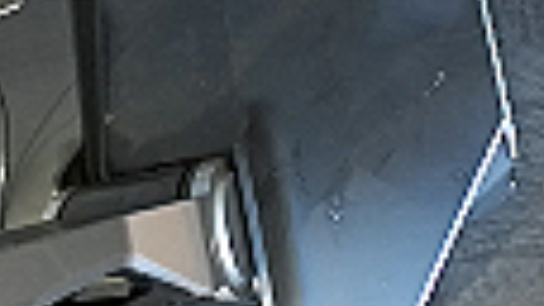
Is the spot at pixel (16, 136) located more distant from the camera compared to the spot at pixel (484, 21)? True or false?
true
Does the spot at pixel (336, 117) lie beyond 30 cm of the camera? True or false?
true
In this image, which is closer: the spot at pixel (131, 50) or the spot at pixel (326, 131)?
the spot at pixel (326, 131)
